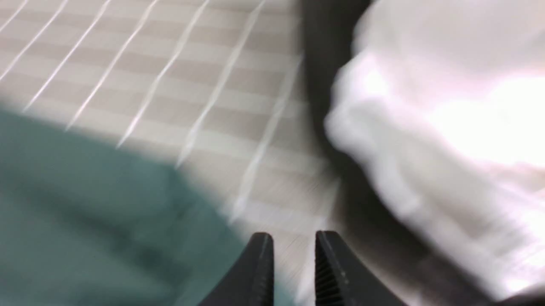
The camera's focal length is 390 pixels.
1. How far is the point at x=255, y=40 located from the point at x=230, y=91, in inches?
Around 2.0 in.
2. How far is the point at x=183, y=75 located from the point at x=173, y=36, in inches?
Around 2.0 in.
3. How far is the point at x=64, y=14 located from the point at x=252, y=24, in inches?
Around 8.1 in.
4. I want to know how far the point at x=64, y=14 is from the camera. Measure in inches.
Around 15.1 in.
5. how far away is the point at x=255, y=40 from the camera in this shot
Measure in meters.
Around 0.301 m.
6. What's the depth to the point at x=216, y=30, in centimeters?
Around 31.7 cm.
